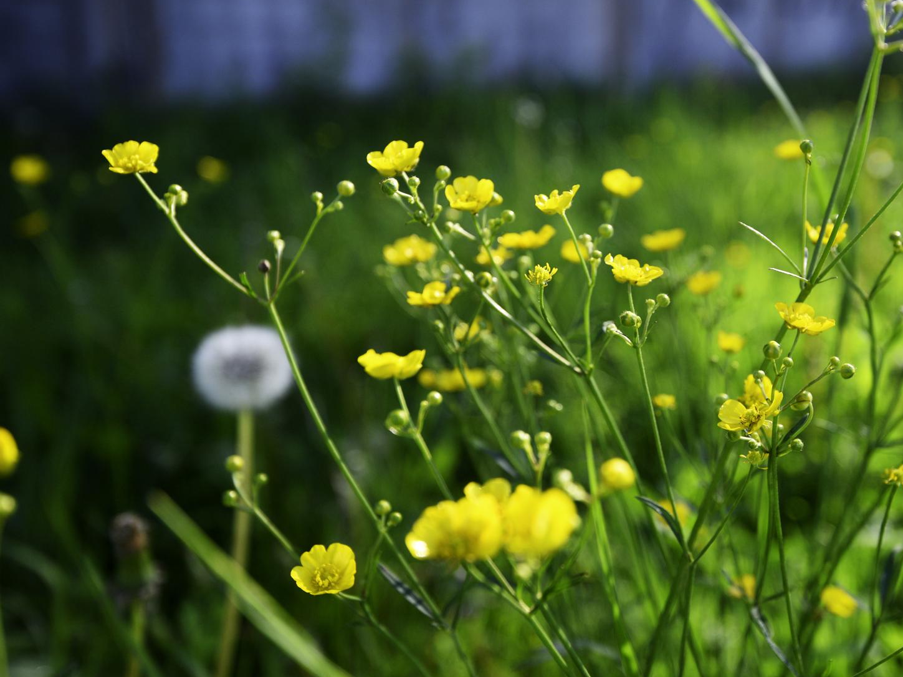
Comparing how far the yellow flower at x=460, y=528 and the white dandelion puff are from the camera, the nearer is the yellow flower.
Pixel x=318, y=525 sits 731 millimetres from the camera.
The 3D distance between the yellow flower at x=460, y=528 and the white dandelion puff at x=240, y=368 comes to 406 millimetres.
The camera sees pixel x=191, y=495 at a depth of 794 millimetres.
